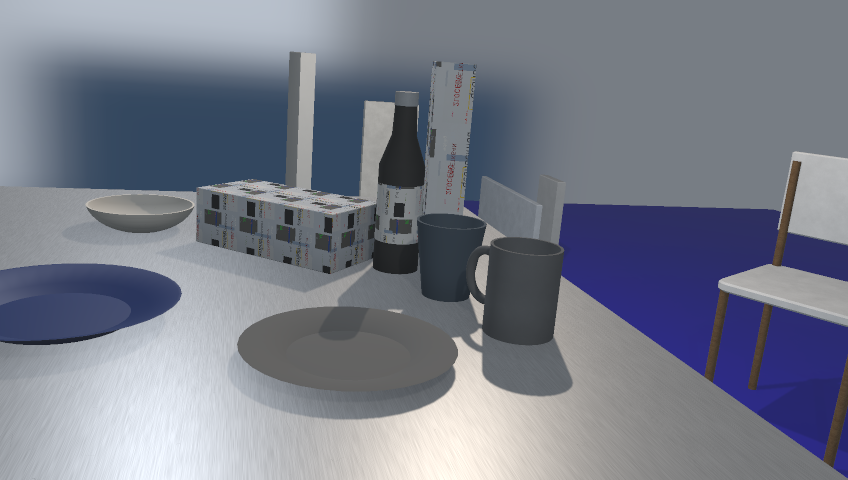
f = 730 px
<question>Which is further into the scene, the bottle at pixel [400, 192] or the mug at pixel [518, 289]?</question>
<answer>the bottle</answer>
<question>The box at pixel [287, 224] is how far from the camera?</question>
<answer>93.6 cm</answer>
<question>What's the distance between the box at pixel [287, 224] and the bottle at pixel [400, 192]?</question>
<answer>15.3 cm</answer>
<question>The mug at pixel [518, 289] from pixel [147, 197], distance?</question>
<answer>67.6 cm</answer>
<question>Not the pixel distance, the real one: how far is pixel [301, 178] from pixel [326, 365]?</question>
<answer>316.9 cm</answer>
